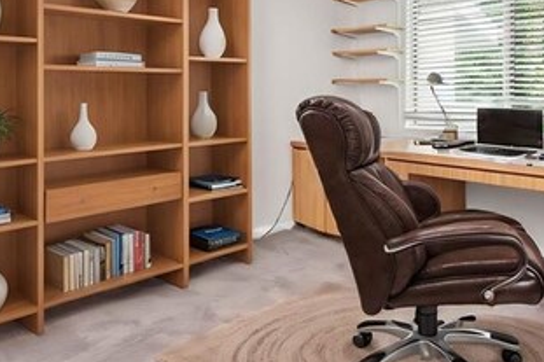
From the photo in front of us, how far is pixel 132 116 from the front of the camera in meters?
3.51

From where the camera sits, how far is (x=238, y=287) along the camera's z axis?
3.32 m

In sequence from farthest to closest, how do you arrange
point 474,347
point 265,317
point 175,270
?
point 175,270, point 265,317, point 474,347

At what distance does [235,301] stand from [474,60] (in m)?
2.52

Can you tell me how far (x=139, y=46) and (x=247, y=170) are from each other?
109cm

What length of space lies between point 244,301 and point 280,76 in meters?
1.97

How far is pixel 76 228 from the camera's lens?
3.38 meters

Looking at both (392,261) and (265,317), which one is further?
(265,317)

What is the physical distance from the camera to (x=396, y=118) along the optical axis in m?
4.41

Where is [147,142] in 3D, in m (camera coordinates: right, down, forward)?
(-0.76, -0.26, 3.40)

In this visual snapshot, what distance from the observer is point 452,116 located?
13.1 ft

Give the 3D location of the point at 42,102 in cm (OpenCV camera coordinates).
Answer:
(-112, -41, 276)

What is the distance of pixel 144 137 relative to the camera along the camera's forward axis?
3.59 m

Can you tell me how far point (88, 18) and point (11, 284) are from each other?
5.11 feet

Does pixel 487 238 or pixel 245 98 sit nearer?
pixel 487 238

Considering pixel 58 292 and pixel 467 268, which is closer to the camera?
pixel 467 268

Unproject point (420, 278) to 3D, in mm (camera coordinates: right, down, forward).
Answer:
(567, 364, 1919)

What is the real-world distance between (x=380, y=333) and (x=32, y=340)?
5.54 ft

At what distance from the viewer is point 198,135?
3.59m

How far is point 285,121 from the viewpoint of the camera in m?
4.39

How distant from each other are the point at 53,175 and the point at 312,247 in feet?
6.02

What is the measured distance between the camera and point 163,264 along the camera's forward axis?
3400mm

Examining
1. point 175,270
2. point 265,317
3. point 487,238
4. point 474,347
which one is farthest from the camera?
point 175,270
